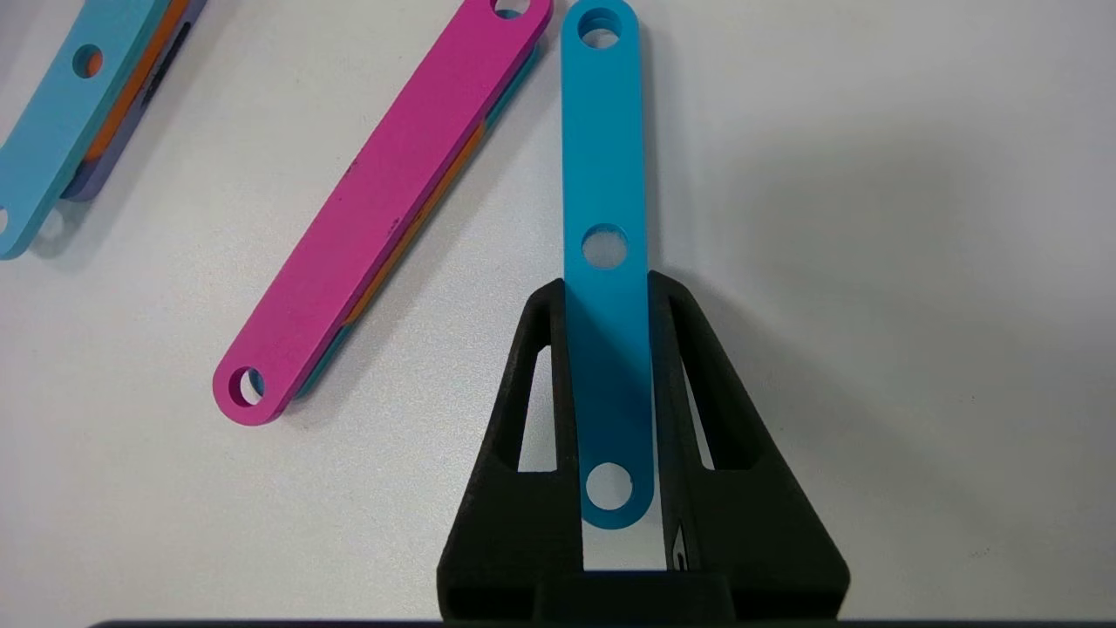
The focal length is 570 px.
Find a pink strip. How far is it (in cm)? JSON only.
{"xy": [478, 53], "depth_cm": 13.3}
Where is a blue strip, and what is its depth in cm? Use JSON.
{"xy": [602, 84], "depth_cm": 12.7}
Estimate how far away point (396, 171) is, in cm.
13.4
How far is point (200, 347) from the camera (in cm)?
15.1
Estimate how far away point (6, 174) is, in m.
0.151
